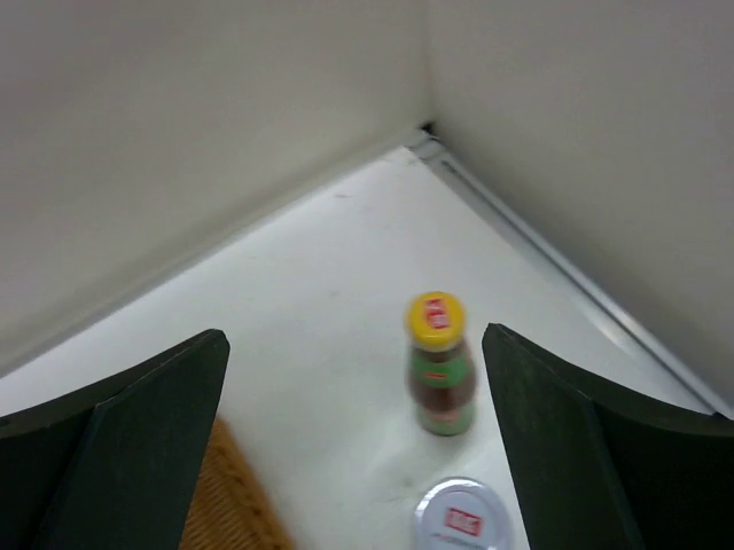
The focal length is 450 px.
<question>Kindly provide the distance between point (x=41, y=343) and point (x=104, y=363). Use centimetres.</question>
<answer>10.6</answer>
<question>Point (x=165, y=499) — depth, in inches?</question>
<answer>4.1</answer>
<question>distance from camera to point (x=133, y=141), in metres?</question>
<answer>0.435</answer>
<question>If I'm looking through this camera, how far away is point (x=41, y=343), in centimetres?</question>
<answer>53.0</answer>
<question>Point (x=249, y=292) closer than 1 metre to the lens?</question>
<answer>yes</answer>
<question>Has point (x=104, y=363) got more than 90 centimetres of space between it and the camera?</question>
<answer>no</answer>
